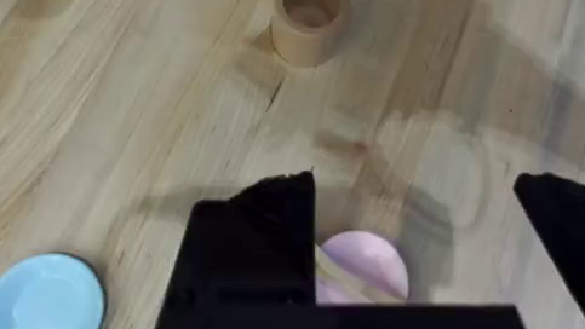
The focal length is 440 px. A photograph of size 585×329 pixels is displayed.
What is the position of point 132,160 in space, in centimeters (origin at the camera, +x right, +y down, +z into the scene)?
(-12.6, -0.4, 35.6)

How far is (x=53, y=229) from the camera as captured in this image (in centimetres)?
34.2

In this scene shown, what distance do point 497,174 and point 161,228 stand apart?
280 mm

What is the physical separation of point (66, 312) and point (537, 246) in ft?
1.212

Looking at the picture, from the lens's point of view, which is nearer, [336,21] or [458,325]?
[458,325]

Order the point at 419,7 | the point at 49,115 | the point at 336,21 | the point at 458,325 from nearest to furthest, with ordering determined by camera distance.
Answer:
the point at 458,325 < the point at 336,21 < the point at 49,115 < the point at 419,7

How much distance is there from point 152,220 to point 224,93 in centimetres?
11.7

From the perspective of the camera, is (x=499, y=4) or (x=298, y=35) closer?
(x=298, y=35)

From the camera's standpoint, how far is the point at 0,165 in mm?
349

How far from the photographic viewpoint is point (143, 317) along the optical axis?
1.097ft

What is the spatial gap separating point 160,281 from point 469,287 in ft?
0.793

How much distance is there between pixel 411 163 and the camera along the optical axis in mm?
368

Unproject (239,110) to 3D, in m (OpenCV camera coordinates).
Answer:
(-0.044, -0.045, 0.368)

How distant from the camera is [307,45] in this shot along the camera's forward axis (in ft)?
1.117

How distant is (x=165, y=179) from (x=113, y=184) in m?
0.039

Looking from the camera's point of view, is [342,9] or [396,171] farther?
[396,171]

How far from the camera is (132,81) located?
1.205 feet

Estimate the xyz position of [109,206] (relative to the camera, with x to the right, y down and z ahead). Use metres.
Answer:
(-0.140, 0.032, 0.348)

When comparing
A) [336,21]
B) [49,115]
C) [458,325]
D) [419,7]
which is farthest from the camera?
[419,7]

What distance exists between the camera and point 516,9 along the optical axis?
0.402 m

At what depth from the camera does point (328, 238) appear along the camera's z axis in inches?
13.86

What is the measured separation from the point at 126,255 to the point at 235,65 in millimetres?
174

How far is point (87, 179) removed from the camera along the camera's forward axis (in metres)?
0.351
